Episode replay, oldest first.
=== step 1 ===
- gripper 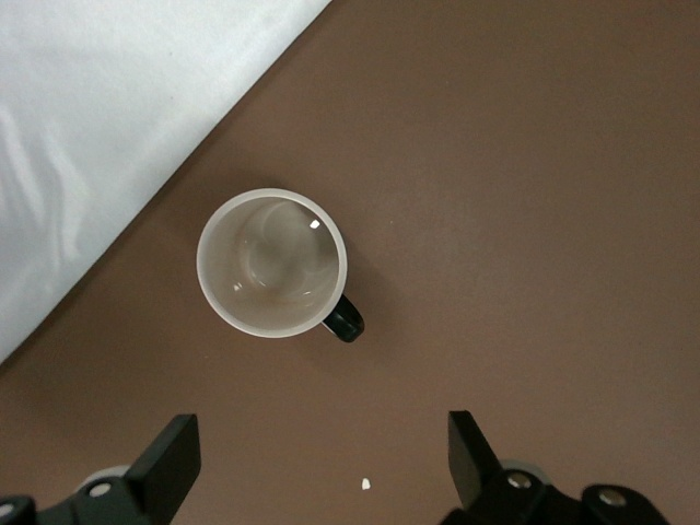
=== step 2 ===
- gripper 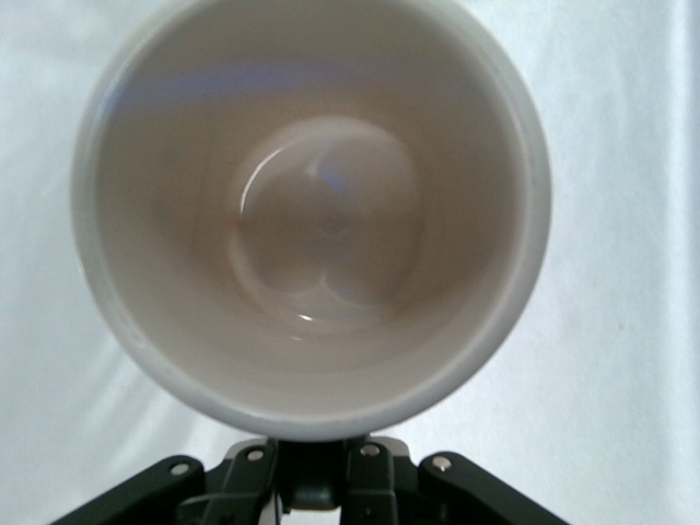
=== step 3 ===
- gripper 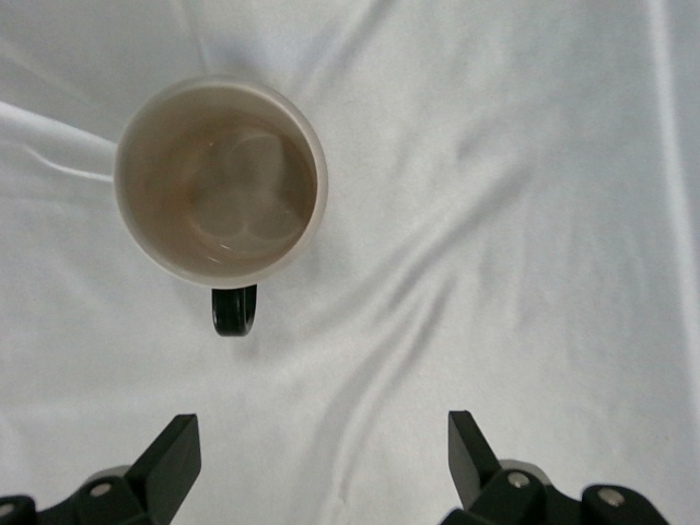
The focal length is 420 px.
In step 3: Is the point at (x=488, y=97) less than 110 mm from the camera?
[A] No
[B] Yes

A

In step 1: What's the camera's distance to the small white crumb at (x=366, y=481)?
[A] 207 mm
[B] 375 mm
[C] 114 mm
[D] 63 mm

B

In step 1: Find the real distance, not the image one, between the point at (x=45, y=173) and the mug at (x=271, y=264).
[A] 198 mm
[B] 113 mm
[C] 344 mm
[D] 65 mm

A

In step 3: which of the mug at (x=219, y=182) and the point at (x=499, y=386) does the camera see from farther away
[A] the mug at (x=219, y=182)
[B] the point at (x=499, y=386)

B

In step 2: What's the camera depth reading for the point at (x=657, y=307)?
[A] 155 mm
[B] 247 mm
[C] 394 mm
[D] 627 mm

B

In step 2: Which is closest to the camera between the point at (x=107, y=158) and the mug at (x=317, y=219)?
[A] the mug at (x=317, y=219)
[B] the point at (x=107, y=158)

B

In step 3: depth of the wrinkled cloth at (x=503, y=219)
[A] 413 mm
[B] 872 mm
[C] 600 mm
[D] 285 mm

D

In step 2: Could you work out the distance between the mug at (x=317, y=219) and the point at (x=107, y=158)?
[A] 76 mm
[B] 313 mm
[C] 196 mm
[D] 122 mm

A

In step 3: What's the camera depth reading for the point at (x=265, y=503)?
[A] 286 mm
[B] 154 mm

A

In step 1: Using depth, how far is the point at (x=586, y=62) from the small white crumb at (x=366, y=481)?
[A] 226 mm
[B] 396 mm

B

